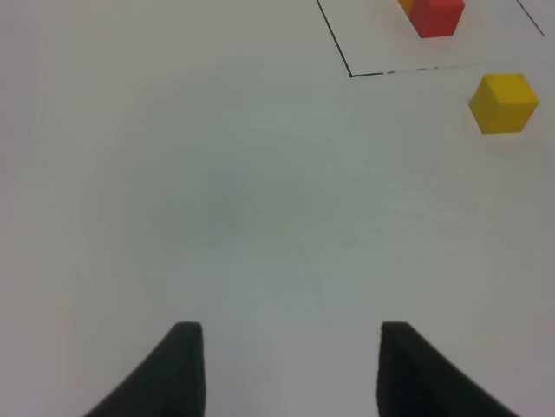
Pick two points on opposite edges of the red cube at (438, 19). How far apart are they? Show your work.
Real span ≈ 5.4 cm
Opposite edges: (410, 19), (459, 19)
Apparent span = 459 − 410 = 49 px
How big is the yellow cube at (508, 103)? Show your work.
Real span ≈ 6.1 cm
Opposite edges: (470, 103), (538, 103)
Apparent span = 538 − 470 = 68 px
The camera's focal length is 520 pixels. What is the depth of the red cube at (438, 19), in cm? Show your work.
Distance = focal length × real span / apparent span = 520 × 5.4 / 49 = 57.3 cm
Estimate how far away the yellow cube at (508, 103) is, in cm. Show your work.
Distance = focal length × real span / apparent span = 520 × 6.1 / 68 = 46.6 cm
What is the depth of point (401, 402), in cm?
10.5
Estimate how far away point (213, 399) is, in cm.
32.9
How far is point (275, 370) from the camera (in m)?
0.343
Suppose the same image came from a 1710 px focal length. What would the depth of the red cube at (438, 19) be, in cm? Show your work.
Distance = focal length × real span / apparent span = 1710 × 5.4 / 49 = 188.4 cm
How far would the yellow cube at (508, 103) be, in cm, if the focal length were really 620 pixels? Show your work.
Distance = focal length × real span / apparent span = 620 × 6.1 / 68 = 55.6 cm
